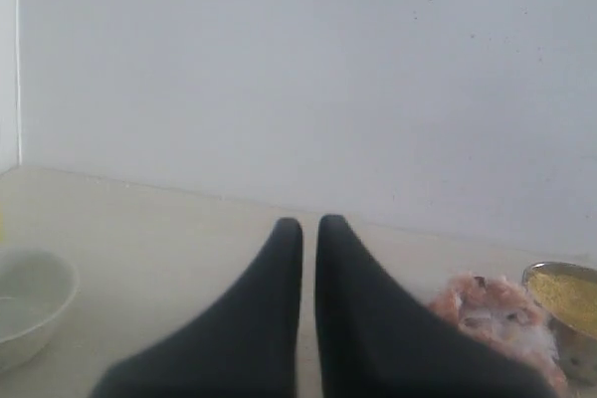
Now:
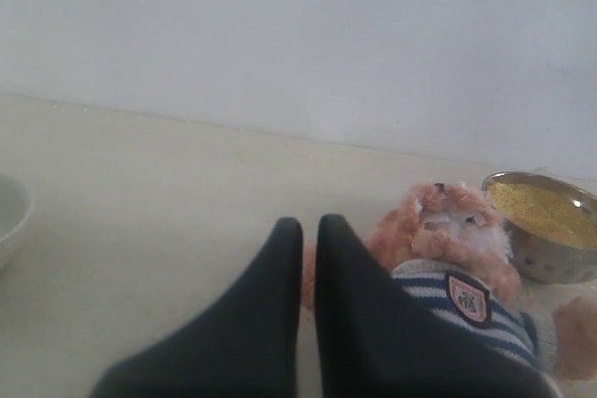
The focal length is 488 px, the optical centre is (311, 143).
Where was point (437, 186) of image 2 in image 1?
[477, 280]
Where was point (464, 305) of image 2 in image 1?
out of view
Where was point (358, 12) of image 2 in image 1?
[392, 97]
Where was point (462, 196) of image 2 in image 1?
[503, 291]
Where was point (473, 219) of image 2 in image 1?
[515, 316]
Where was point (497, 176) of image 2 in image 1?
[537, 266]
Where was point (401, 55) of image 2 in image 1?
[434, 138]
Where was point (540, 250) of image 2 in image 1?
[587, 349]
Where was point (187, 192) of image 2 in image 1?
[222, 272]
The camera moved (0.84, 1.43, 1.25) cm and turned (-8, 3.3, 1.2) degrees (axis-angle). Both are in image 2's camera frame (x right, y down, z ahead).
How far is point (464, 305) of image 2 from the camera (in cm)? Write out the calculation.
Same point in image 1: out of view, so can't triangulate
Estimated depth ≈ 31.4 cm
